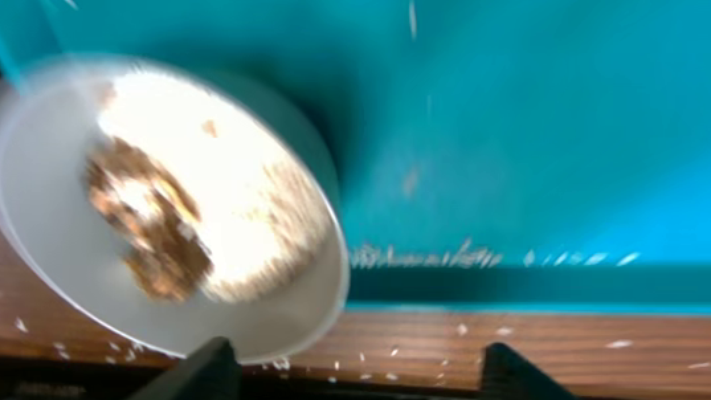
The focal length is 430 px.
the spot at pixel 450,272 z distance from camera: 7.3in
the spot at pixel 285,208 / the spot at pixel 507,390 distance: 4.2in
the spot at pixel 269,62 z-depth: 5.9in
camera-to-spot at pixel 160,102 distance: 6.0in
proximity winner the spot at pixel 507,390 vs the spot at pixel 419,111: the spot at pixel 507,390
